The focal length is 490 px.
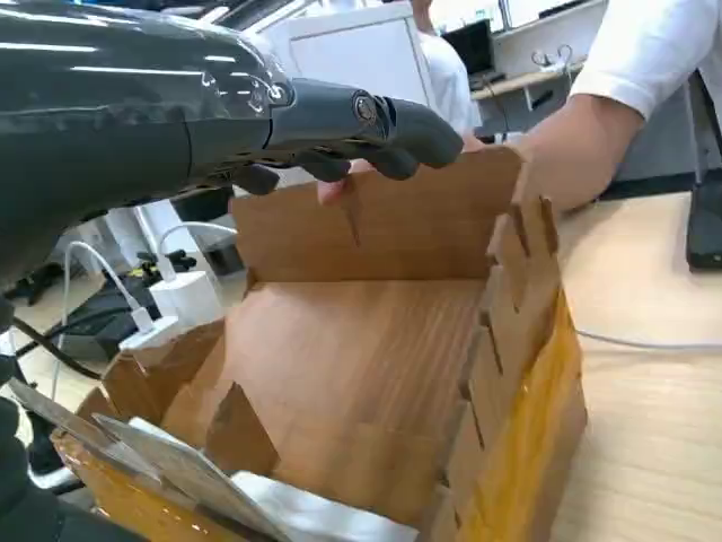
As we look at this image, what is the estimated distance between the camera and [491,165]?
0.212 meters

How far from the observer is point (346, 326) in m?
0.262

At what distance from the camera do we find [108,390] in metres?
0.249

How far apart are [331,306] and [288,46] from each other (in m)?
0.239

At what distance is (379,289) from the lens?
272 mm

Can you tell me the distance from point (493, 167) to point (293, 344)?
0.461 ft

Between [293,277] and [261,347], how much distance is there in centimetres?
5.1

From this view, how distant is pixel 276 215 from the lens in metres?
0.286

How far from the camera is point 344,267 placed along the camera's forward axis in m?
0.283

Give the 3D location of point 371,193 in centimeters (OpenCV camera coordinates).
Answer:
(0.5, -3.9, 24.7)

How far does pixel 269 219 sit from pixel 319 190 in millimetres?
48

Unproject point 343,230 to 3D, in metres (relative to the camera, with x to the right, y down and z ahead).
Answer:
(-0.010, -0.022, 0.269)

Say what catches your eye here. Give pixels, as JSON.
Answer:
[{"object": "cards", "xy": [193, 481]}]

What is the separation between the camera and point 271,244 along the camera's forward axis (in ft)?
0.988

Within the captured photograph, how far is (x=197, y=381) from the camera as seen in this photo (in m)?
0.281
